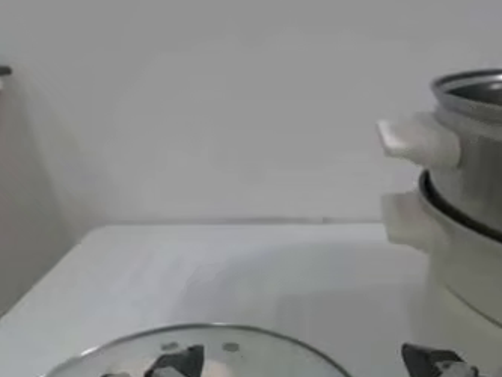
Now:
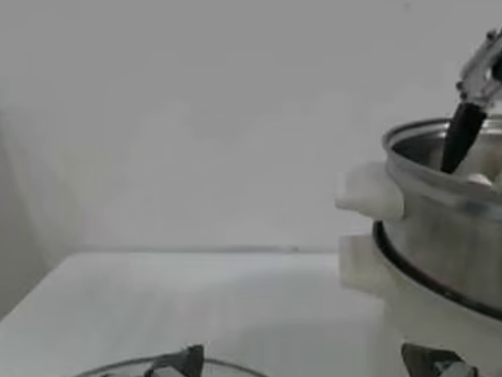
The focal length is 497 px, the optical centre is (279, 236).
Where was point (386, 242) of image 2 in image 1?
[435, 195]
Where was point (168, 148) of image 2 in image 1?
[193, 116]
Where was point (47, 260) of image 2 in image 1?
[72, 233]
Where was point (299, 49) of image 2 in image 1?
[328, 7]
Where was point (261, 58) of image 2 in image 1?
[289, 18]
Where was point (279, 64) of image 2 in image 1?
[308, 24]
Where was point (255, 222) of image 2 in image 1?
[283, 191]
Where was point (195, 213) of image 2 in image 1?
[221, 183]
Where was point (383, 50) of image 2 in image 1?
[418, 6]
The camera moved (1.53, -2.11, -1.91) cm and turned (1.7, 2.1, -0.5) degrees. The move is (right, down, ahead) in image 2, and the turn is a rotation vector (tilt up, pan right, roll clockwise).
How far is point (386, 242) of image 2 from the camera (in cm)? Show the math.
Match in image 1: (435, 195)
Lens distortion: small
Without the rotation = (435, 195) rotated by (-1.7, -2.1, 0.5) degrees = (415, 211)
Disparity in y = 211 - 242 = -31 px
Pixels from centre = 211 - 236 = -25 px
Depth = (focal length * move down - pixels from centre * move ahead) / disparity = (497 * (-2.11) - (-25) * (-1.91)) / (-31) = (-1048.67 - 47.75) / (-31) = -1096.42 / (-31) = 35.4 cm
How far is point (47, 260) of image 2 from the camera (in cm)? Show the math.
Match in image 1: (72, 233)
Lens distortion: small
Without the rotation = (72, 233) rotated by (-1.7, -2.1, 0.5) degrees = (50, 246)
Disparity in y = 246 - 260 = -14 px
Pixels from centre = 246 - 236 = 10 px
Depth = (focal length * move down - pixels from centre * move ahead) / disparity = (497 * (-2.11) - 10 * (-1.91)) / (-14) = (-1048.67 - (-19.1)) / (-14) = -1029.57 / (-14) = 73.5 cm
